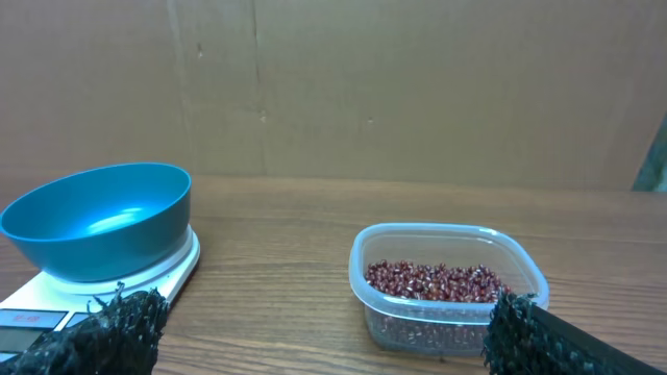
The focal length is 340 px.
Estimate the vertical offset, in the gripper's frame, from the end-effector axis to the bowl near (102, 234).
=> down 0.085 m
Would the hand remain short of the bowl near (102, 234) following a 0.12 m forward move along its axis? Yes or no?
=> yes
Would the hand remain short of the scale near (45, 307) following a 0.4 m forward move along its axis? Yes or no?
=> no
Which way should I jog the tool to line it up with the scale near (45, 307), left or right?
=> left
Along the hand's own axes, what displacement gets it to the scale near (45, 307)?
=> left 0.267 m, down 0.162 m, forward 0.163 m
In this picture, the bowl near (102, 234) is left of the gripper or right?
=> left
